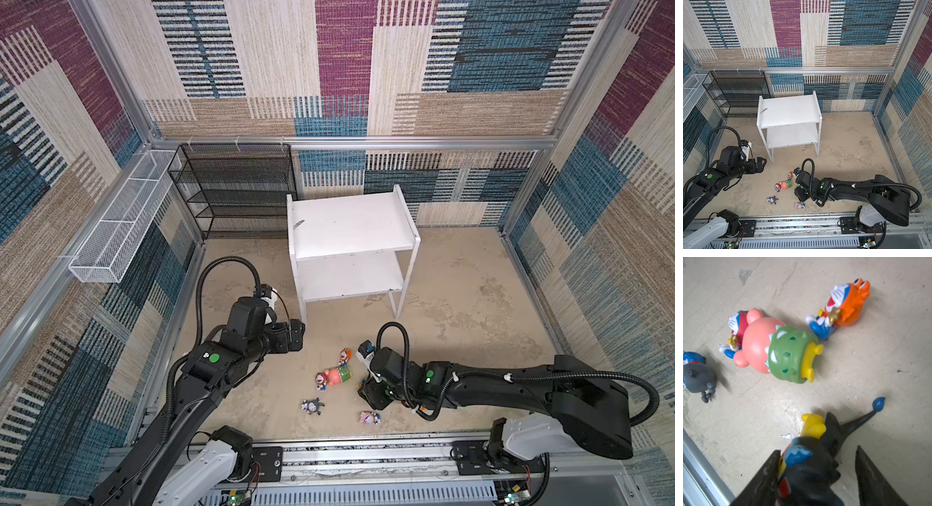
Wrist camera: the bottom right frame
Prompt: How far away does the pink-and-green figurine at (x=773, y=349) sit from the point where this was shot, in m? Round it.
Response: It's about 0.10 m away.

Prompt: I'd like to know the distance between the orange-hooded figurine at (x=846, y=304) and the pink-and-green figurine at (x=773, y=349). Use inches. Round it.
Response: I'd say 2 in.

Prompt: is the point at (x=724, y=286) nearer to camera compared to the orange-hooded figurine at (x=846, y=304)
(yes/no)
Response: No.

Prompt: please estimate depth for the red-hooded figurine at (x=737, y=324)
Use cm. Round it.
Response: 12 cm or so.

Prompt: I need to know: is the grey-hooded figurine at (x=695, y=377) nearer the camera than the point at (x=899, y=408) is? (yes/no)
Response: No.

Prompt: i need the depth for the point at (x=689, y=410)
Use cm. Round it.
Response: Estimated at 18 cm.

